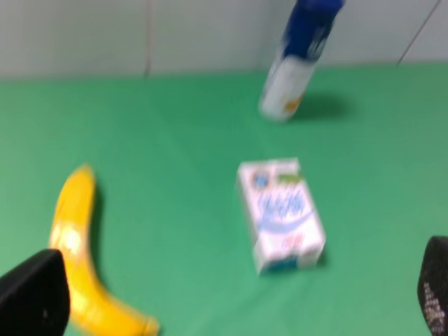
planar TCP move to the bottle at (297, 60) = 72 mm right / 7 mm up
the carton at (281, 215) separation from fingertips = 275 mm
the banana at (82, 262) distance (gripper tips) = 260 mm
